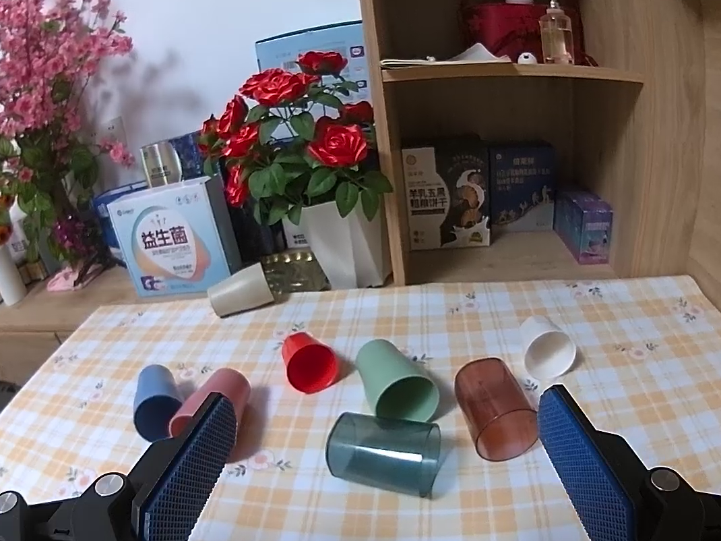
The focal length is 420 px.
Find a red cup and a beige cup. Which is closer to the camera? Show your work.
Red cup: pixel (309, 362), depth ≈ 51.5 cm
Beige cup: pixel (246, 289), depth ≈ 67.8 cm
Depths: 51.5 < 67.8
Closer to the camera: red cup
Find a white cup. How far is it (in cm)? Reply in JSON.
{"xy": [549, 353], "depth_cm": 48.5}
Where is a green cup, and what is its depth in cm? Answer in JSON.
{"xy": [418, 399], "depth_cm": 45.3}
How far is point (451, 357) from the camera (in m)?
0.537
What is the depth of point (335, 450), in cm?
35.4
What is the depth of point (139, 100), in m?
0.936
